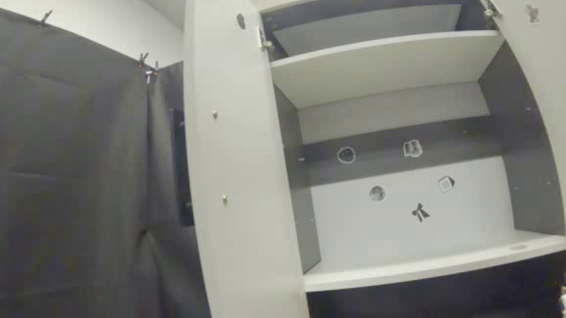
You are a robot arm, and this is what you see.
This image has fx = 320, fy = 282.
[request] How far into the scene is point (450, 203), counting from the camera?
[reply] 74.1 centimetres
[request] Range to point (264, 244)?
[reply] 43.1 centimetres
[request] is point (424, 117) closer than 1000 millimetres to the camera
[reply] yes
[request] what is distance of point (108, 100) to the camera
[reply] 127.9 centimetres
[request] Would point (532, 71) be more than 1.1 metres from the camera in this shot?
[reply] no
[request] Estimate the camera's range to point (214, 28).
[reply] 43.8 centimetres
